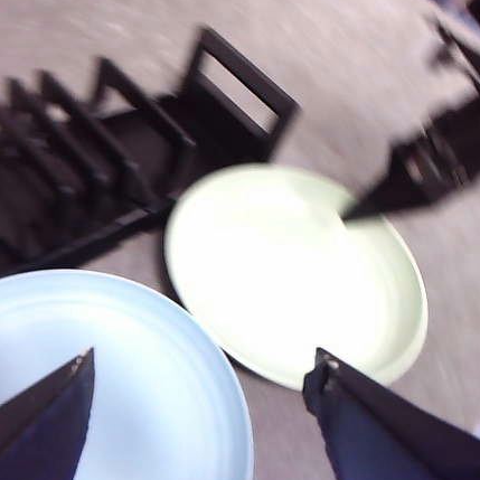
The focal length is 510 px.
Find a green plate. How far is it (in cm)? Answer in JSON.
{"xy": [285, 275], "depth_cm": 39.7}
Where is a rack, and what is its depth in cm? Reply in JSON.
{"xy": [63, 162], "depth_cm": 31.5}
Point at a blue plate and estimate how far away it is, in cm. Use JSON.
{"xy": [7, 353], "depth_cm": 30.6}
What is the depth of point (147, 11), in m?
0.568
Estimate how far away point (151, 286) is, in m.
0.362
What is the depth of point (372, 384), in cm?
9.5
